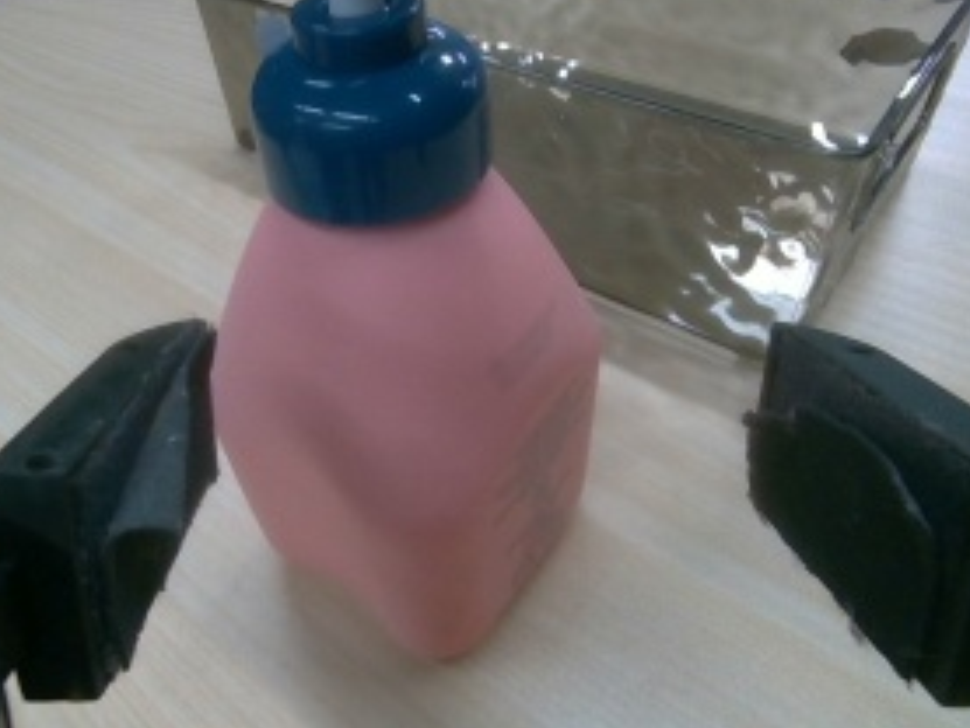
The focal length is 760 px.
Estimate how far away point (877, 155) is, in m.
0.19
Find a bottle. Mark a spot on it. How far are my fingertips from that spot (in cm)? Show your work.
Where the fingertips would meet: pixel (472, 355), depth ≈ 11.2 cm
Bottle: pixel (404, 369), depth ≈ 12.3 cm
Forward = object depth − fingertip depth = 12.3 − 11.2 = 1.1 cm
Right of the fingertips ≈ -1.0 cm
Down from the fingertips ≈ 0.3 cm
Total distance = √(forward² + right² + down²) = √(1.1² + (-1.0)² + 0.3²) = 1.5 cm
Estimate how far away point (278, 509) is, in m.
0.17
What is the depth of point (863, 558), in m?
0.08
